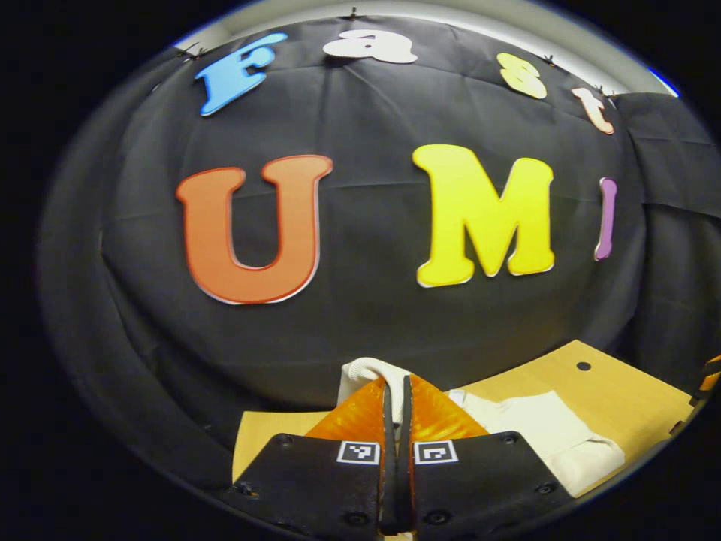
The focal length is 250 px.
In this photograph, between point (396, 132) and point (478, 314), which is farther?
point (478, 314)

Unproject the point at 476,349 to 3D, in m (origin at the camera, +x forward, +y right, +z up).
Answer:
(0.467, 0.255, -0.205)

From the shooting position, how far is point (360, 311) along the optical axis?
0.418 metres

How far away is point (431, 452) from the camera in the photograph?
0.053 metres

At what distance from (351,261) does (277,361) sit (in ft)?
0.878

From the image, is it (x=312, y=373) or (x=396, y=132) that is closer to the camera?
(x=396, y=132)

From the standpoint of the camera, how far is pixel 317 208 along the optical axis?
38.3 centimetres

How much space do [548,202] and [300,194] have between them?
1.697 feet

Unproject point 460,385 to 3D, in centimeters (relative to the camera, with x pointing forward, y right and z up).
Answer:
(50.0, 24.0, -32.8)

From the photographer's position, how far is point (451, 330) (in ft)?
1.451

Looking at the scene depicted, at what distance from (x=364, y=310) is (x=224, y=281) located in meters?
0.265

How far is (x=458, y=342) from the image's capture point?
0.453m

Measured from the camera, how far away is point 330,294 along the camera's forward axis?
16.13 inches

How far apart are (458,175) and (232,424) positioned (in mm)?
880

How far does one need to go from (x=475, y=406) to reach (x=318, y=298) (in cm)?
42.7

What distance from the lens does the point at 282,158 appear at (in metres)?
0.364

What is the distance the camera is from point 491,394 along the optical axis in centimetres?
45.1

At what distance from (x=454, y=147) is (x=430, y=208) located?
0.475 ft

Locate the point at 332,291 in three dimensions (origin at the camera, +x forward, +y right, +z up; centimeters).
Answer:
(40.9, -4.9, -4.0)

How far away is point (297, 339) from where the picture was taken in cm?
42.1
